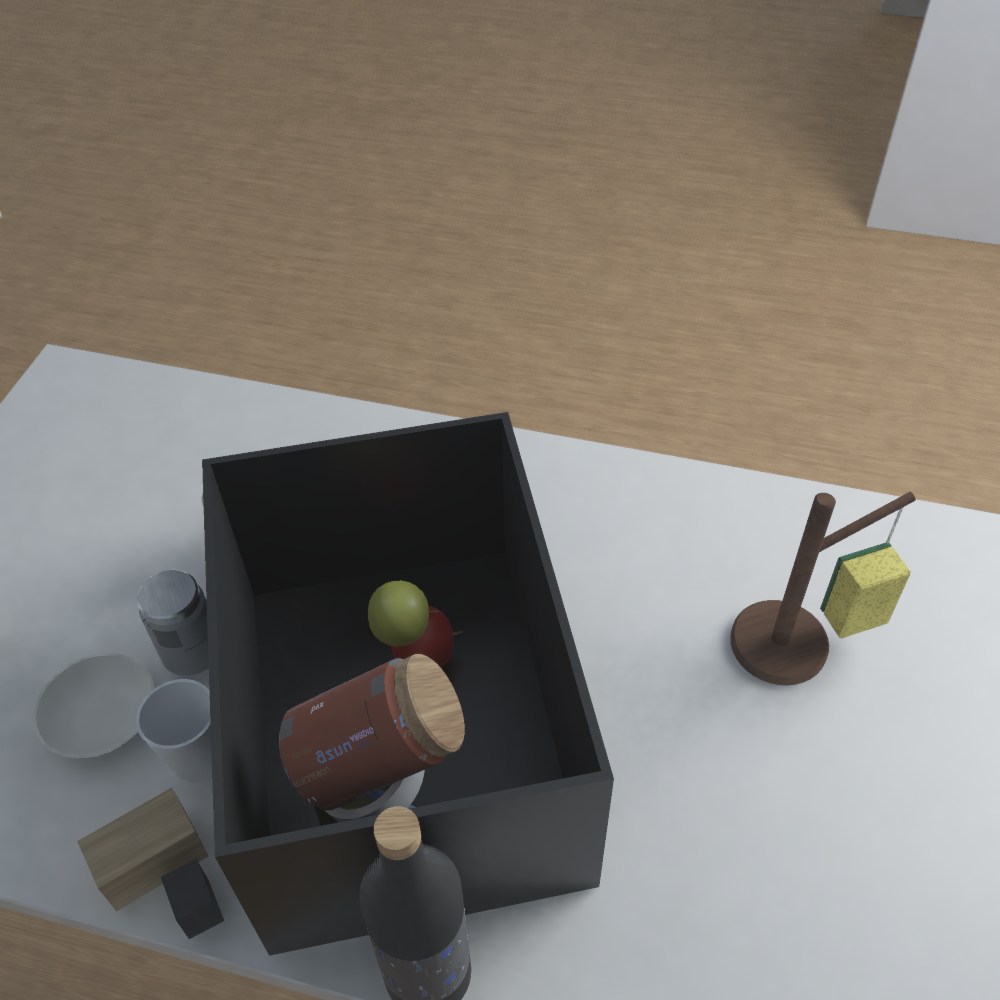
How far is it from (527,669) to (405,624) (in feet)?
0.545

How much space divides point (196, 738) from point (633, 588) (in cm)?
49.0

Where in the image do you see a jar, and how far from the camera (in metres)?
(371, 732), 0.837 metres

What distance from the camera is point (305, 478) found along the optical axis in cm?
108.7

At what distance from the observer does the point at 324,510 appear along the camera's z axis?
3.702 feet

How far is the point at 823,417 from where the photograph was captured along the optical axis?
2.477 metres

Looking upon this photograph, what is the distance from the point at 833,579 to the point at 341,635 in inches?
20.24

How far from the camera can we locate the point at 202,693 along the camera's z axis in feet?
3.425

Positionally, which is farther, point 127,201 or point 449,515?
point 127,201

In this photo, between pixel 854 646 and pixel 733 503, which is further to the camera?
pixel 733 503

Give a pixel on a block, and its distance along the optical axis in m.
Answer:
(141,849), 0.970 m

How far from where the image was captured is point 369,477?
1.104 m

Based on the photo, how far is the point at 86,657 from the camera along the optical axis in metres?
1.134

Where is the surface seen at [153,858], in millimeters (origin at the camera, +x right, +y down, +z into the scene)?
(-307, 318, 969)

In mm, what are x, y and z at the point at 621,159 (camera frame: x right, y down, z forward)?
(351, -983, 3158)

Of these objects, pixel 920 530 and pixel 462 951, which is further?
pixel 920 530

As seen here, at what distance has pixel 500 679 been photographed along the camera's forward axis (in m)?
1.137

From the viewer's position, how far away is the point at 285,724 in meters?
0.878

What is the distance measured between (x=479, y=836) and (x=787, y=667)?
16.55 inches
